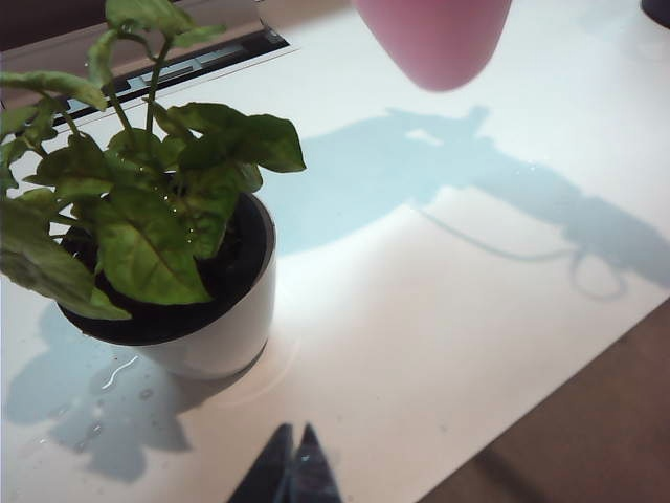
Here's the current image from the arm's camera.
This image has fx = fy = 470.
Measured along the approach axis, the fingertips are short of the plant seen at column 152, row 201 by 13 cm.
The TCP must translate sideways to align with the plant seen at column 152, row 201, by 8 cm to the left.
